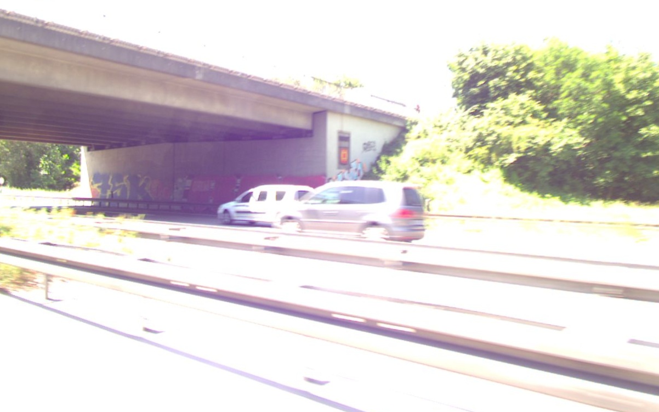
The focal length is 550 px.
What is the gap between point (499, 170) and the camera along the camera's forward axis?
109 ft

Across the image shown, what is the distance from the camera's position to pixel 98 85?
1984 cm

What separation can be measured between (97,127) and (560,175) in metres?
30.8

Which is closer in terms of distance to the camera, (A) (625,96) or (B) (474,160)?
(B) (474,160)

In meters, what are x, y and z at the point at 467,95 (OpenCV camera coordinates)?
(9.15, -7.21, 37.18)

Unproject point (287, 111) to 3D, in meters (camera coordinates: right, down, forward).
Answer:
(-2.36, -5.06, 29.85)

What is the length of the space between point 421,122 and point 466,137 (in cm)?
481

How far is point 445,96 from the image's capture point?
37.5 metres

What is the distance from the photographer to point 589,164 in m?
41.2

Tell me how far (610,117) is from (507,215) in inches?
1137

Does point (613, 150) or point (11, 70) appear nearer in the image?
point (11, 70)

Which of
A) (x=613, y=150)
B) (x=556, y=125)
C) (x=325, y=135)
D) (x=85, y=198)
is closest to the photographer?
(x=325, y=135)

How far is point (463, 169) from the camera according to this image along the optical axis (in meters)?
33.0

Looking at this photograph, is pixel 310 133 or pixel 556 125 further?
pixel 556 125

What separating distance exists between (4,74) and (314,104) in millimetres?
16097

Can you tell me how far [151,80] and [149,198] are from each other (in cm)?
2126

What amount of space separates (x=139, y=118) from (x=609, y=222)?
22.0m

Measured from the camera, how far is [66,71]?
18670mm

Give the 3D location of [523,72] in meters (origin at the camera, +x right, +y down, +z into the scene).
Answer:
(12.75, -8.65, 37.07)

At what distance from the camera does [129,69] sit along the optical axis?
788 inches

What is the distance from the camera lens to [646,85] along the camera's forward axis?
36886 mm

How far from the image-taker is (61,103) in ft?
70.9

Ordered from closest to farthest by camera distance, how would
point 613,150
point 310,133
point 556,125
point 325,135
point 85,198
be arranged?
point 325,135 < point 310,133 < point 556,125 < point 613,150 < point 85,198
